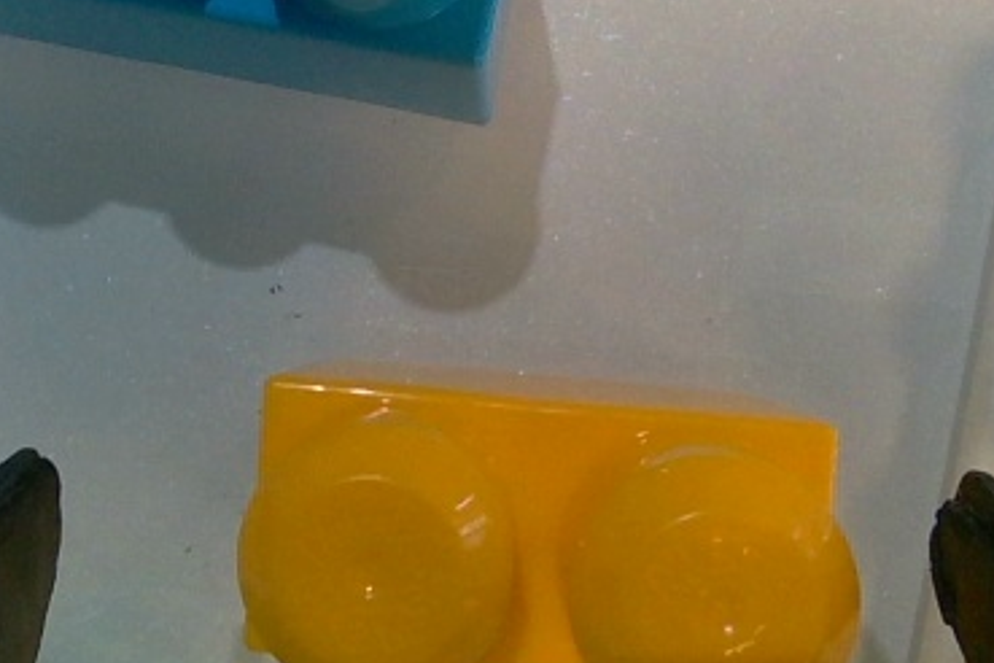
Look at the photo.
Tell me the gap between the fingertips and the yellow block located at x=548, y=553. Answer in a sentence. The distance separating the yellow block located at x=548, y=553 from the fingertips is 1.6 centimetres.
